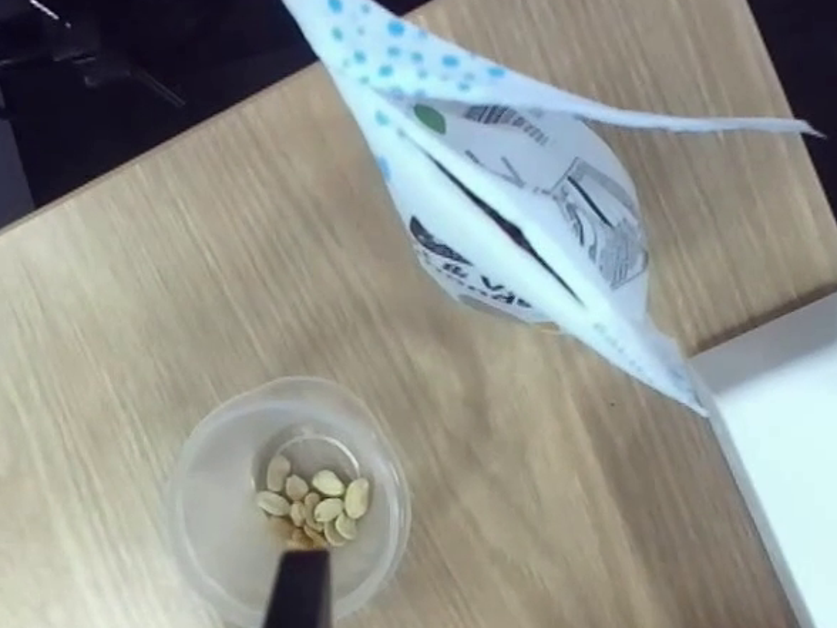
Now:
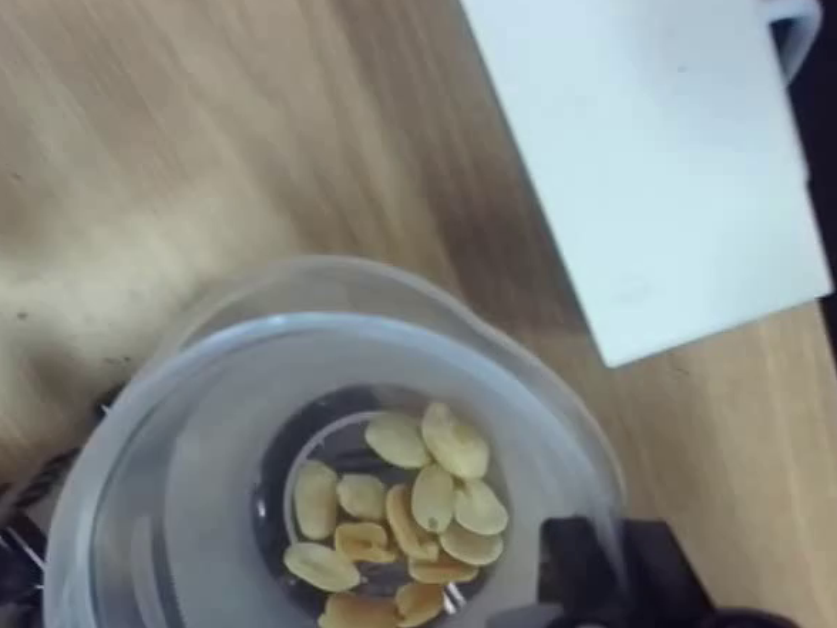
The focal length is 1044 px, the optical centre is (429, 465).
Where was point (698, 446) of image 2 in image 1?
out of view
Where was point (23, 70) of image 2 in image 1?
[345, 539]
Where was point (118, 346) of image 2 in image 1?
out of view
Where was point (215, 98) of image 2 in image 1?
[507, 560]
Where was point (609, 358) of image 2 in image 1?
out of view
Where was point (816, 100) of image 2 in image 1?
out of view
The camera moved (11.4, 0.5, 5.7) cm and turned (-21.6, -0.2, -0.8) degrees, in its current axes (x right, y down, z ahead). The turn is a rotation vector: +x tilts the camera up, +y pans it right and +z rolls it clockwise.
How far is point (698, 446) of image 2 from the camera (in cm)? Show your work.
In image 1: out of view, so can't triangulate
Estimated depth ≈ 44.0 cm
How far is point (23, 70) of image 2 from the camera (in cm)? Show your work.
In image 1: (345, 539)
Lens distortion: small
Without the rotation = (345, 539) rotated by (21.6, 0.2, 0.8) degrees = (347, 134)
Parallax in x = 347 - 23 = 324 px
Pixels from centre = 347 - 429 = -82 px
Depth = (focal length * move right - pixels from centre * move ahead) / parallax = (1044 * 11.4 - (-82) * 5.7) / 324 = (11901.6 - (-467.4)) / 324 = 12369 / 324 = 38.2 cm
